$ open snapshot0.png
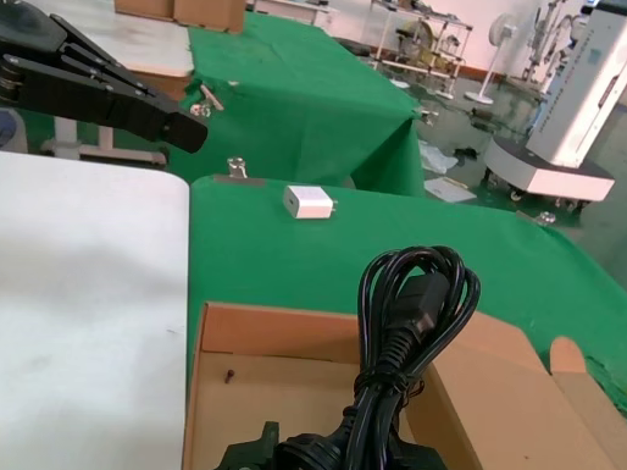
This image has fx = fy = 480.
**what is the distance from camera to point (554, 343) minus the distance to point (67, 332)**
Roughly 11.2 cm farther from the camera.

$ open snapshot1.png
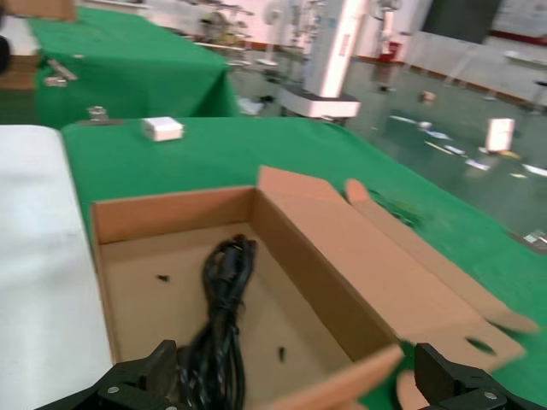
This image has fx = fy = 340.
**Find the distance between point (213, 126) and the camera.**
I'd say 68.4 cm.

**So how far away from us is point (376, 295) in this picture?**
Somewhere near 29.1 cm.

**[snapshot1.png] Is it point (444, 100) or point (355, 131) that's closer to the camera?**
Point (355, 131), by the look of it.

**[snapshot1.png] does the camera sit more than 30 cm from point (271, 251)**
Yes.

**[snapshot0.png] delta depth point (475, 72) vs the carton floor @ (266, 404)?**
Close to 564.9 cm.

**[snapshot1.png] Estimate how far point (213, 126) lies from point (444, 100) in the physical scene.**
Estimated: 577.8 cm.

